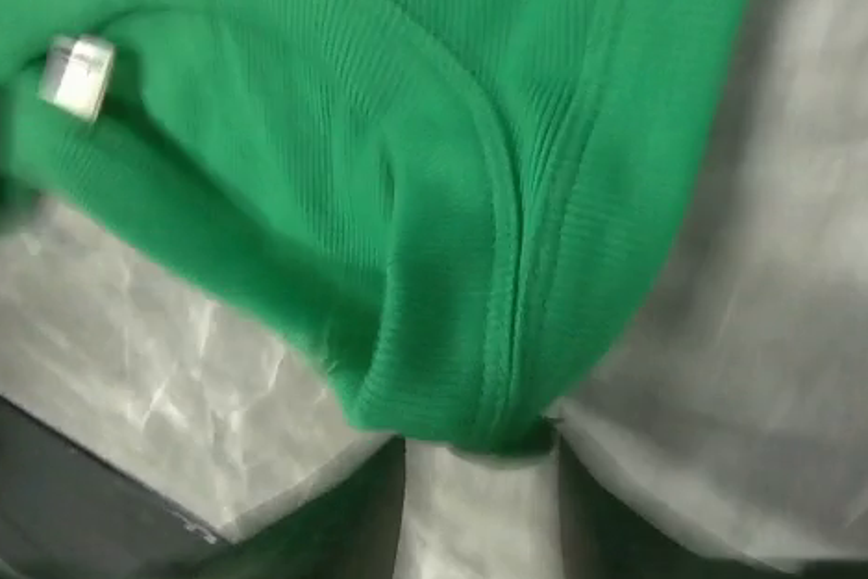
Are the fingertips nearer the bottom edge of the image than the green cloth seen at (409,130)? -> Yes
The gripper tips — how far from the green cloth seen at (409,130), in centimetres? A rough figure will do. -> Approximately 6 centimetres
